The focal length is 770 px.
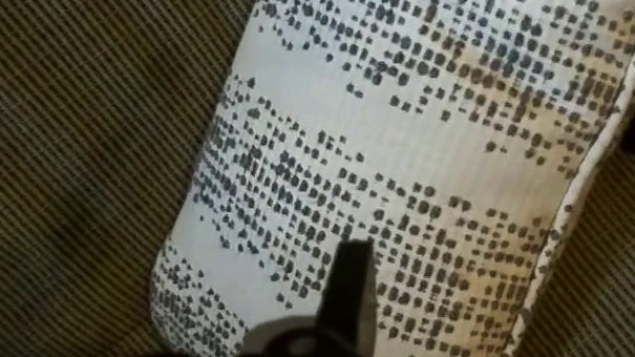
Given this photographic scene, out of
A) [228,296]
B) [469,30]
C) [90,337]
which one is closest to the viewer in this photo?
[469,30]

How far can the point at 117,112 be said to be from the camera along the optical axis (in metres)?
0.505

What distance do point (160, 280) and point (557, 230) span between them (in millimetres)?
265

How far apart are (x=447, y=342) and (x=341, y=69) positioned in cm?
15.3

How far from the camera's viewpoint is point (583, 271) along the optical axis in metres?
0.432

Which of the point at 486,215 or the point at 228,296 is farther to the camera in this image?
the point at 228,296

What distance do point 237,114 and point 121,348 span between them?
20.3 cm

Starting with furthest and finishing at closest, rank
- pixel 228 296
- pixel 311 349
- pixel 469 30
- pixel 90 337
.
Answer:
pixel 90 337, pixel 228 296, pixel 469 30, pixel 311 349

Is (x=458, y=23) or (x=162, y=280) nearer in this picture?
(x=458, y=23)

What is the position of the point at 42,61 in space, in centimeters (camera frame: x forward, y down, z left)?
(48.5, -6.9, 15.9)

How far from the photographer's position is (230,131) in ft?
1.533

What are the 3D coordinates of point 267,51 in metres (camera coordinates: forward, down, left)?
(0.451, -0.073, 0.028)

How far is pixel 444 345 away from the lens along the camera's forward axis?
0.394m

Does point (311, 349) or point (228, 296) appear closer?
point (311, 349)

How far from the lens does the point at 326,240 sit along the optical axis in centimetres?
41.2

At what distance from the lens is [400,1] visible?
39.0cm

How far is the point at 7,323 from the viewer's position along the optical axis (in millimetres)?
539

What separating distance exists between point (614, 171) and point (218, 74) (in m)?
0.259

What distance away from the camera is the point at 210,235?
0.472 m

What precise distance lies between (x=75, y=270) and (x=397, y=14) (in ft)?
0.917

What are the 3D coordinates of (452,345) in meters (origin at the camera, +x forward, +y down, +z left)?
(0.394, 0.087, -0.070)

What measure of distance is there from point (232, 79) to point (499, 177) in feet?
0.594

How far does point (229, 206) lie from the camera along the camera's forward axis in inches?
18.09
